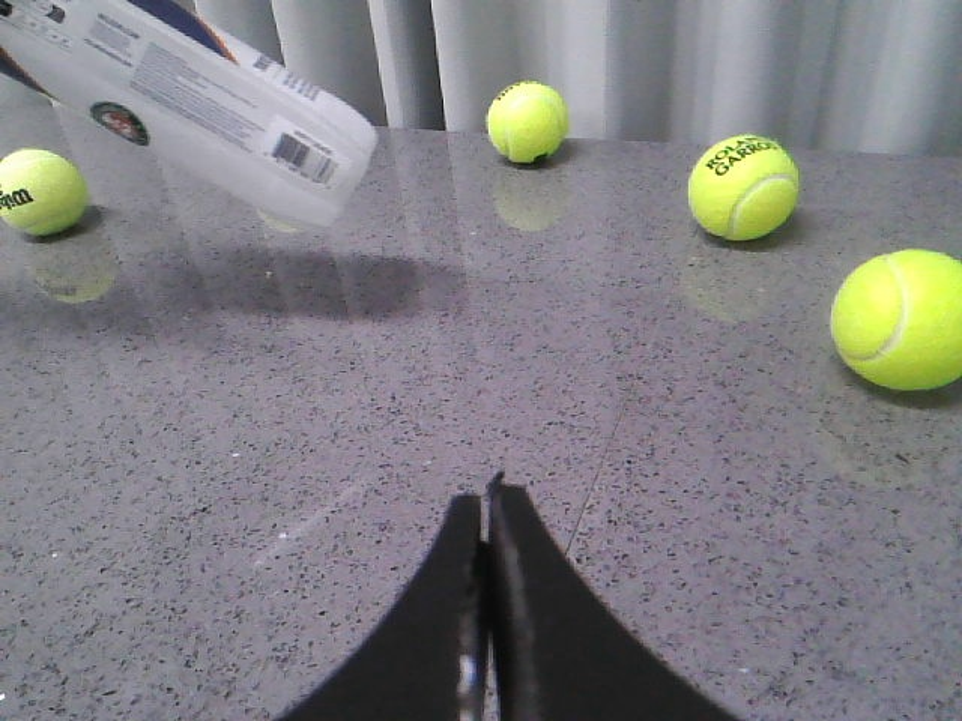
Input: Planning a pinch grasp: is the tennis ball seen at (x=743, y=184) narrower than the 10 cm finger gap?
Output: Yep
